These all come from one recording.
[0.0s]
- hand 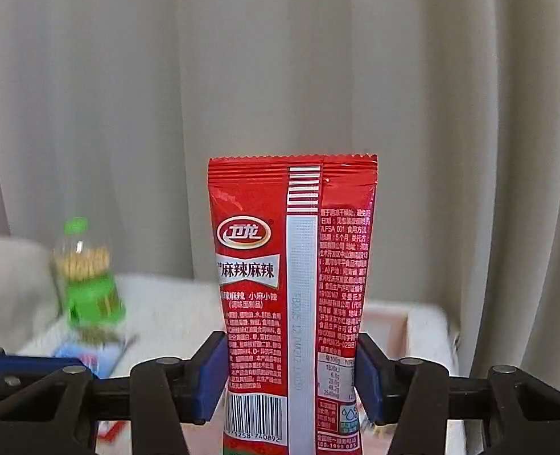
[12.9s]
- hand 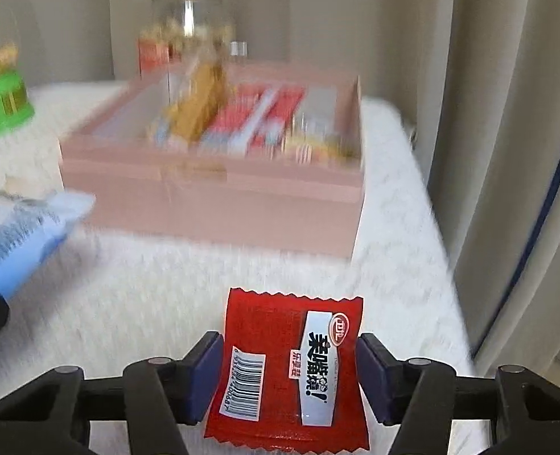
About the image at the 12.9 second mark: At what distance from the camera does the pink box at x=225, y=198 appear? Roughly 259 millimeters.
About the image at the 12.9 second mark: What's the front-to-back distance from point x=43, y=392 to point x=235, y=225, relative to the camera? Roughly 193 millimeters.
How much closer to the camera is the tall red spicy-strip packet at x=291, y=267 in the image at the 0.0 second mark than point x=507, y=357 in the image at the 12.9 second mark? 576 millimeters.
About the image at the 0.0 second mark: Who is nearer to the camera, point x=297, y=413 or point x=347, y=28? Point x=297, y=413.
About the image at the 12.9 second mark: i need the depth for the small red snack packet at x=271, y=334 Roughly 143 millimeters.
